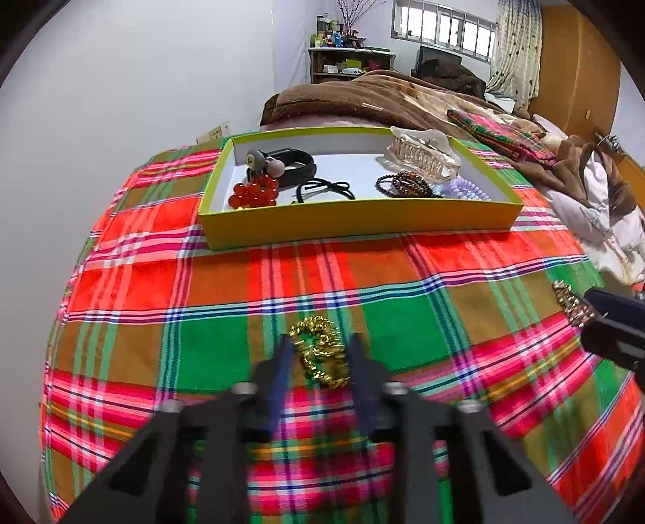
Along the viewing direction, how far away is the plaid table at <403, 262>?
16.2 centimetres.
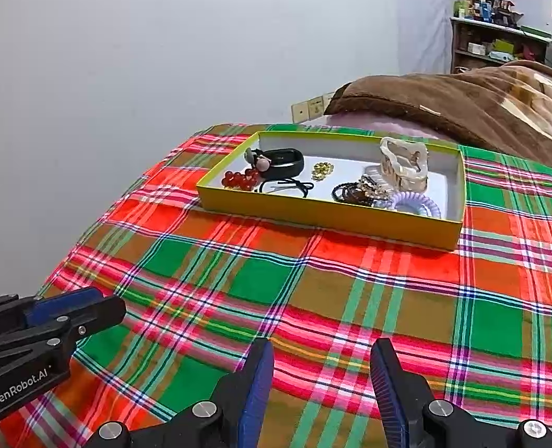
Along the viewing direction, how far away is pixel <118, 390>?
20.1 centimetres.
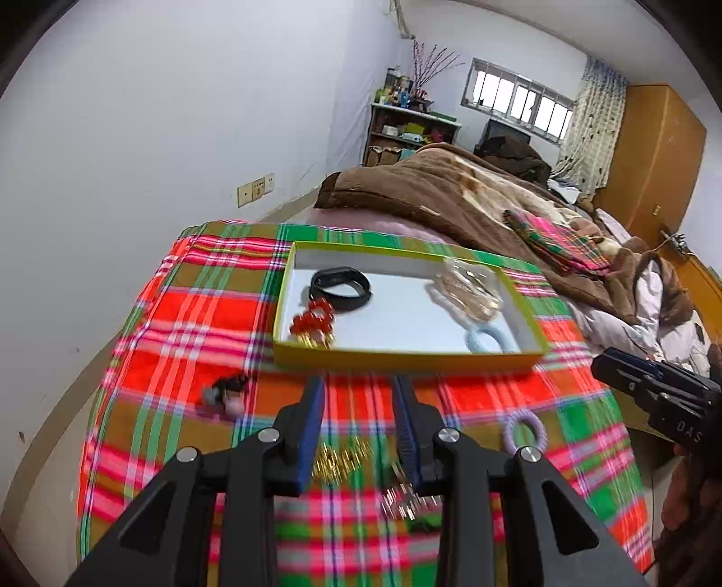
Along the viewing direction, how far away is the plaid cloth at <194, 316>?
24.1 centimetres.
